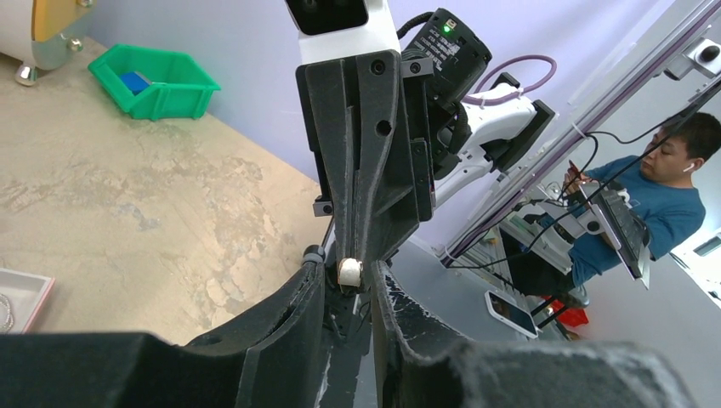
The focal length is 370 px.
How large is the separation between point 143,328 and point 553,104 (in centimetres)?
83.2

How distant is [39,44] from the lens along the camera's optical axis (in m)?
0.52

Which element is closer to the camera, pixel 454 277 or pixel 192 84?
pixel 192 84

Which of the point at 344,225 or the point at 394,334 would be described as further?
the point at 344,225

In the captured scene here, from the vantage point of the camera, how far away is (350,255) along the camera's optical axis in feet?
0.53

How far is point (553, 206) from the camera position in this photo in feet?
2.63

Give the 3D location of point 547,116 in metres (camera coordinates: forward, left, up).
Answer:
(0.478, -0.238, 0.120)

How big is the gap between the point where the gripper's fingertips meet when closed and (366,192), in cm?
4.2

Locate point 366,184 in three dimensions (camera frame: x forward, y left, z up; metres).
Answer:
(0.175, 0.000, 0.011)

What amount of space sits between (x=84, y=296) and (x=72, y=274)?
3.1 cm

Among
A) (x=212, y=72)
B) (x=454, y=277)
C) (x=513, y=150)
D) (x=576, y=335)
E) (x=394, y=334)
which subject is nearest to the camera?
(x=394, y=334)

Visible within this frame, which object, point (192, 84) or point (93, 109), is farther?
point (192, 84)

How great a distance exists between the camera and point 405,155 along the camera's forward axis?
0.676 ft

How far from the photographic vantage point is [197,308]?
468 millimetres

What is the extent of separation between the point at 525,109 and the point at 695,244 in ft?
10.05

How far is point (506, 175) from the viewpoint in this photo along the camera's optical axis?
0.81 metres

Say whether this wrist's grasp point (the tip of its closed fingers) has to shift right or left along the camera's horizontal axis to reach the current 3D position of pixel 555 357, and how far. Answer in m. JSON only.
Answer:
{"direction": "right", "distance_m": 0.024}

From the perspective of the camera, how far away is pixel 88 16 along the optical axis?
615 mm

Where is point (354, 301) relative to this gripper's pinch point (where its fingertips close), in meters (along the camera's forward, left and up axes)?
(0.479, 0.011, -0.136)

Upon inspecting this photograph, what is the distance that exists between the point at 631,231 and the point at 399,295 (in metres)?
0.72

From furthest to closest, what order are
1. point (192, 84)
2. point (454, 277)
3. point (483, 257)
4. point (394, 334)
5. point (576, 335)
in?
1. point (576, 335)
2. point (483, 257)
3. point (454, 277)
4. point (192, 84)
5. point (394, 334)

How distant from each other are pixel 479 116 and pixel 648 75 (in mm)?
455

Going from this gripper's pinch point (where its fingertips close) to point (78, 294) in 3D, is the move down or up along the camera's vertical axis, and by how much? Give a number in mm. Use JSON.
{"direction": "down", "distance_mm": 71}

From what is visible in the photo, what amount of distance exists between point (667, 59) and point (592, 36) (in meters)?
0.14

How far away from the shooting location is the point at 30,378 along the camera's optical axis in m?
0.03

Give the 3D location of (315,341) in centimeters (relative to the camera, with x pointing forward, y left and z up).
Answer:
(11.4, 1.6, -4.2)

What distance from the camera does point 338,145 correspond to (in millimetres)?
188
